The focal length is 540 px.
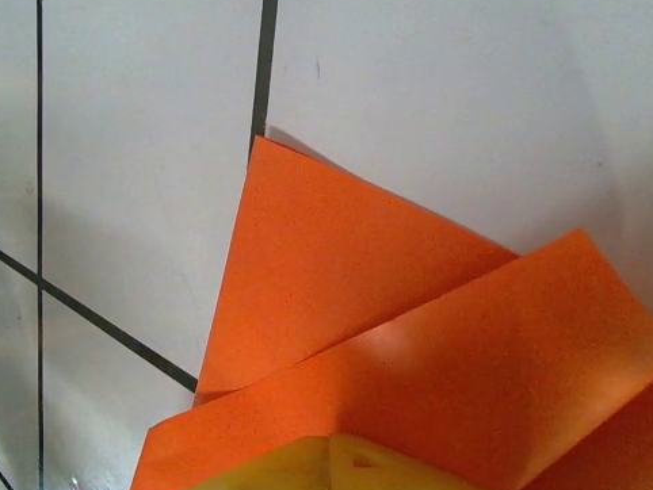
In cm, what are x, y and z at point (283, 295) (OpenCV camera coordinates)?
(-0.8, 0.9, 9.9)

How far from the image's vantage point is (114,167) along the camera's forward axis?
13.6cm

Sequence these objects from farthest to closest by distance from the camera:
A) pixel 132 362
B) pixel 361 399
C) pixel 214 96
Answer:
pixel 132 362
pixel 214 96
pixel 361 399

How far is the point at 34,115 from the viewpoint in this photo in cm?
16.6

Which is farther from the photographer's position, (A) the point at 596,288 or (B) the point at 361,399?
(B) the point at 361,399

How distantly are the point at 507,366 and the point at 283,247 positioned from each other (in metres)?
0.045

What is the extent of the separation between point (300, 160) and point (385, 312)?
0.097 feet

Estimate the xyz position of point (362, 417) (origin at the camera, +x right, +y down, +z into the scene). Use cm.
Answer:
(0.6, 2.8, 8.4)

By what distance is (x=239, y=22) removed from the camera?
102 millimetres

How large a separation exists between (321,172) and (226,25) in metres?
0.038

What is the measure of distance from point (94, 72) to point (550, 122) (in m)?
0.118

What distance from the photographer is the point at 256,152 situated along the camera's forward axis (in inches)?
3.89

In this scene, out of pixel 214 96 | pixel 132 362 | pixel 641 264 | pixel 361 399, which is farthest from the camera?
pixel 132 362

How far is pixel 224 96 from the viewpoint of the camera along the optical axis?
10.7 centimetres

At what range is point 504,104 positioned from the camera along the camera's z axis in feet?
0.232

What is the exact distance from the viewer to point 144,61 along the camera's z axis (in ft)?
0.405

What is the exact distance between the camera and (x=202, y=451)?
0.364 ft

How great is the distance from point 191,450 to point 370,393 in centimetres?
5.1

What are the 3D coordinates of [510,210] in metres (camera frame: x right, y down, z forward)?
(0.024, -0.005, 0.071)

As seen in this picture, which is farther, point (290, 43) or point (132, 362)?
point (132, 362)

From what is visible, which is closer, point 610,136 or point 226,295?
point 610,136

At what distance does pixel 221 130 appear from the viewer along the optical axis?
0.354ft

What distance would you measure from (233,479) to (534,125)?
2.44 inches
